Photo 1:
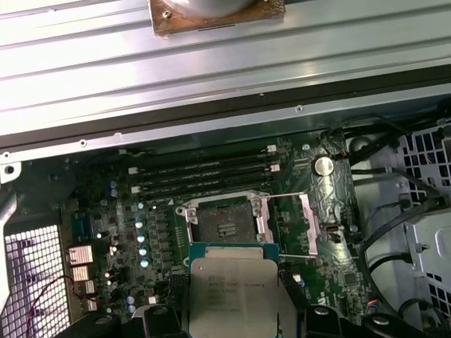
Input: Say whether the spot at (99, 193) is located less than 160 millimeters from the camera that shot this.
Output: no
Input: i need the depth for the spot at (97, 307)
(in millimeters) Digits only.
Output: 324
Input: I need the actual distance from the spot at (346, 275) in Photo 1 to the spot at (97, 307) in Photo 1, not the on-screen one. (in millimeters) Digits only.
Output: 264
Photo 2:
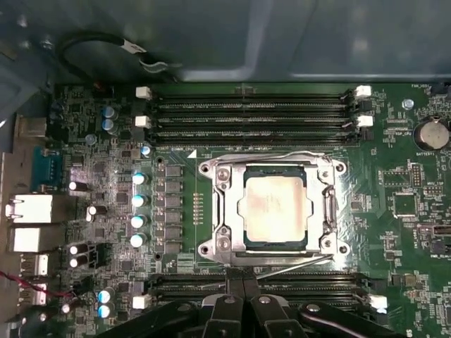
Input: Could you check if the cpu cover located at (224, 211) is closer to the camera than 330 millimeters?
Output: yes
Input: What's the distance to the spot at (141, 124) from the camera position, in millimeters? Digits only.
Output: 180
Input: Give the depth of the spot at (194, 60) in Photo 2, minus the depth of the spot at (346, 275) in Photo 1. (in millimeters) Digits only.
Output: -161
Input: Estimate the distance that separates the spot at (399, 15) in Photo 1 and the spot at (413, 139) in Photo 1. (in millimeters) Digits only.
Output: 155
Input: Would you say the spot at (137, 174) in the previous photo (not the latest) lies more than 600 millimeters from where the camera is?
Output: no
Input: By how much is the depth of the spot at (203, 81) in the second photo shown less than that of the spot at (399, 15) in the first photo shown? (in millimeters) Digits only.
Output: 167
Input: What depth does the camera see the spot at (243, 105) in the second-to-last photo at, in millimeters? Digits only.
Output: 197
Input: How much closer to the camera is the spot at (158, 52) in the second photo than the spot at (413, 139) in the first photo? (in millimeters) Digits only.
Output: 162
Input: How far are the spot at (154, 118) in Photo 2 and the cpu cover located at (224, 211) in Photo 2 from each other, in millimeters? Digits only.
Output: 78
